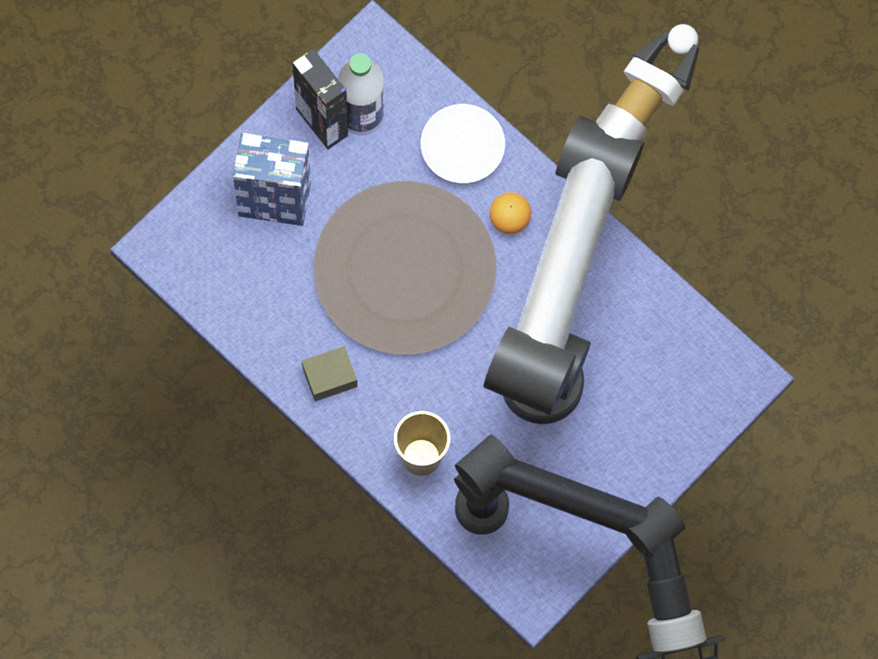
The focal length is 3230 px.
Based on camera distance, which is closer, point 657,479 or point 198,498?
point 657,479

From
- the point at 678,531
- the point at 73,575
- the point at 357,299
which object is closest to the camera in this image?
the point at 678,531

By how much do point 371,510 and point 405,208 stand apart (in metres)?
0.934

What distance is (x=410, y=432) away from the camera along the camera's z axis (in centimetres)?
461.5

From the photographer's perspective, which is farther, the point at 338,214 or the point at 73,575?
the point at 73,575

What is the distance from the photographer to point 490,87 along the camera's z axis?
18.978ft

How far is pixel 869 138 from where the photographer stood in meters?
5.765

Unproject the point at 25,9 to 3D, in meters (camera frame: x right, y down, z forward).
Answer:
(-0.746, -0.576, 5.817)

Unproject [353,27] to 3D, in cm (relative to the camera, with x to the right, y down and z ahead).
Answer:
(-12.8, -45.4, 485.0)

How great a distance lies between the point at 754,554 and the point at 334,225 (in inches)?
46.56

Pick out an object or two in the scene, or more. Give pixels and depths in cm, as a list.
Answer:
- ball (682, 39): 457.8 cm
- bottle (363, 94): 465.5 cm

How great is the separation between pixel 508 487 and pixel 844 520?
1.314m

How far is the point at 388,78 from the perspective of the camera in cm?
482.6

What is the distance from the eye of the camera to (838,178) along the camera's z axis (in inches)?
226.04

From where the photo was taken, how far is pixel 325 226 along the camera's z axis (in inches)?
186.58

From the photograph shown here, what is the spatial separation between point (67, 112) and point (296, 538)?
884mm

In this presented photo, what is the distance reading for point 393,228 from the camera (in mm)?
4751

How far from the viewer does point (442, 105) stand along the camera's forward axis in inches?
189.52
